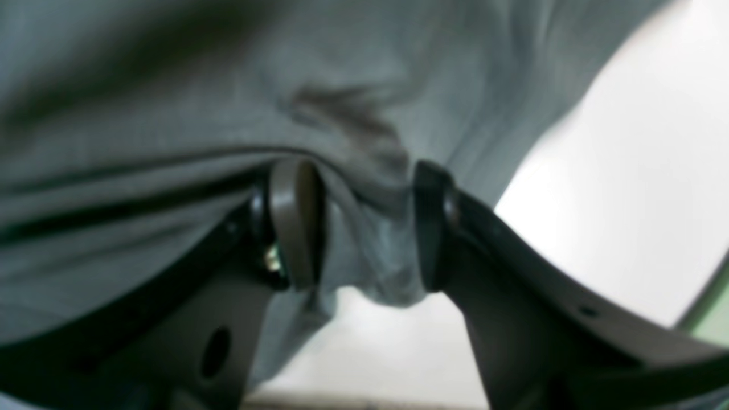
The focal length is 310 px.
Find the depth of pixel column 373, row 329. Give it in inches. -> It's roughly 5.5 inches from the lens.
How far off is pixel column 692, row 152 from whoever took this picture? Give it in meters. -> Estimated at 0.150 meters.
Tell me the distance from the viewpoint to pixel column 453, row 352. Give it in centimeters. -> It's 15.9 centimeters away.
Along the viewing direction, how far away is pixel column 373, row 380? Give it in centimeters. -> That's 15.8 centimeters.
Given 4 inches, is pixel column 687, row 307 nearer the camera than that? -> no
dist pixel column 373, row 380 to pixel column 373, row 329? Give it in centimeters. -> It's about 3.7 centimeters.
